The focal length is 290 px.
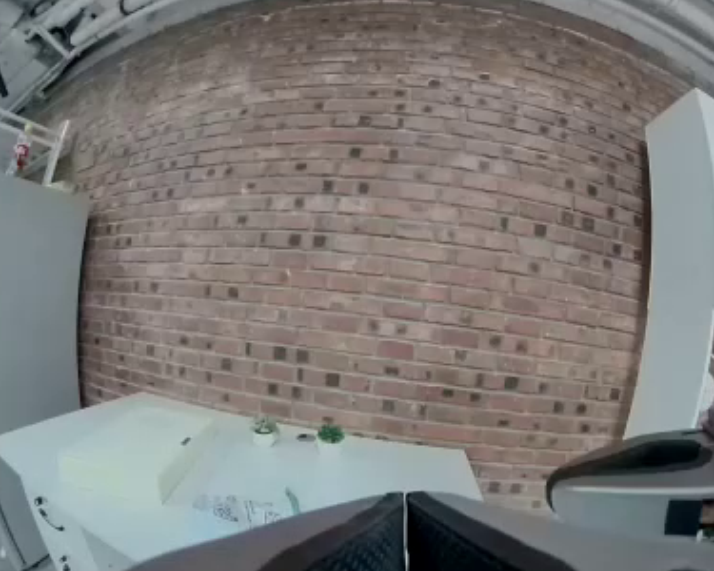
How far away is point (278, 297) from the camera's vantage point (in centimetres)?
91.7

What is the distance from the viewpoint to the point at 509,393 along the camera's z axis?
74.2 centimetres

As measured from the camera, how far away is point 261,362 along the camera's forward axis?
90.5 cm

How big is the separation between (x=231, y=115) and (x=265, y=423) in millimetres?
1100

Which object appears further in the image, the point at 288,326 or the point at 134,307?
the point at 134,307

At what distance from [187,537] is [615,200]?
1407mm

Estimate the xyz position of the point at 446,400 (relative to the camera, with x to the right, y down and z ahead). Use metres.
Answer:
(0.265, 0.339, 0.776)

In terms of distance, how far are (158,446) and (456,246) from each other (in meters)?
0.915

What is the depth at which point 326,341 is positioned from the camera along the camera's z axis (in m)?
0.870

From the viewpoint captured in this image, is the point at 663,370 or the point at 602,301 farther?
the point at 602,301

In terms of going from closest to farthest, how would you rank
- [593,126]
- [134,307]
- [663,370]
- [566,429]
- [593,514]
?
[593,514] < [663,370] < [566,429] < [593,126] < [134,307]

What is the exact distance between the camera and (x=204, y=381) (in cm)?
94.2

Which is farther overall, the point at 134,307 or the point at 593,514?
the point at 134,307

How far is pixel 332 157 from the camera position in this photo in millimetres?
941

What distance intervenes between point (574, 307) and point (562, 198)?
0.350 meters

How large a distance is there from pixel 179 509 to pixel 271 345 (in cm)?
55.3

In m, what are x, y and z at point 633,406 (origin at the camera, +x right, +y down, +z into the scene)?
(0.839, 0.327, 0.582)

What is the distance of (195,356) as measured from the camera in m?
0.959

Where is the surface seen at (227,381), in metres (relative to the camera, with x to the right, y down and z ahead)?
(-0.453, 0.311, 0.923)

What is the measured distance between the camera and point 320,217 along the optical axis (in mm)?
921

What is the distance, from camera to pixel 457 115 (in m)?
0.883

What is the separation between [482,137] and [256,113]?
31.20 inches

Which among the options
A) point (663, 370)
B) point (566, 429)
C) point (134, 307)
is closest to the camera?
point (663, 370)
